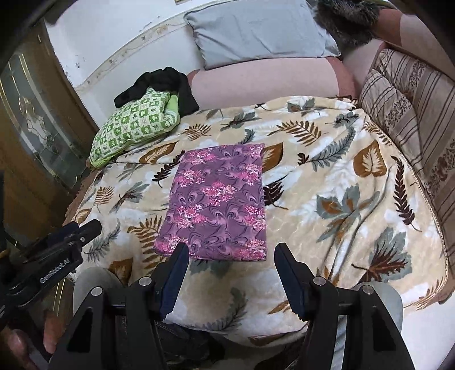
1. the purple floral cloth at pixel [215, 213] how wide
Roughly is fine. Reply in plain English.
The breadth of the purple floral cloth at pixel [215, 213] is about 21 cm.
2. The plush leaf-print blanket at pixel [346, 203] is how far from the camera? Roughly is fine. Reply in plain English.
The plush leaf-print blanket at pixel [346, 203] sits 31 cm from the camera.
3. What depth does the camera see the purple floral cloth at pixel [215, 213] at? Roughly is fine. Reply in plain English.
The z-distance from the camera to the purple floral cloth at pixel [215, 213] is 34 cm.
